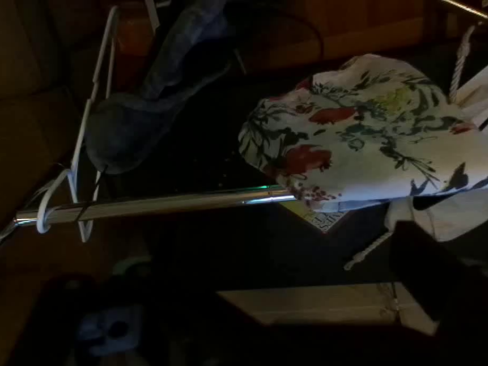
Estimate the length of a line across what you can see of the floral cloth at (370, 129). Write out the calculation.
True size ≈ 25.6 cm
Opposite edges: (240, 150), (464, 115)
Size in pixels = √((464 − 240)² + (150 − 115)²) = 227 px
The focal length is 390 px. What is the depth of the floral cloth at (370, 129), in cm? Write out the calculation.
Distance from the camera = focal length × true size ÷ size in pixels = 390 × 25.6 ÷ 227 = 44.0 cm
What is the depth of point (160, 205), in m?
0.403
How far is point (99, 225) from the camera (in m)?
1.033
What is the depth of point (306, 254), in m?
0.954
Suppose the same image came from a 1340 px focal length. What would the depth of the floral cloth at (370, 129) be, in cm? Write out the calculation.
Distance from the camera = focal length × true size ÷ size in pixels = 1340 × 25.6 ÷ 227 = 151.1 cm
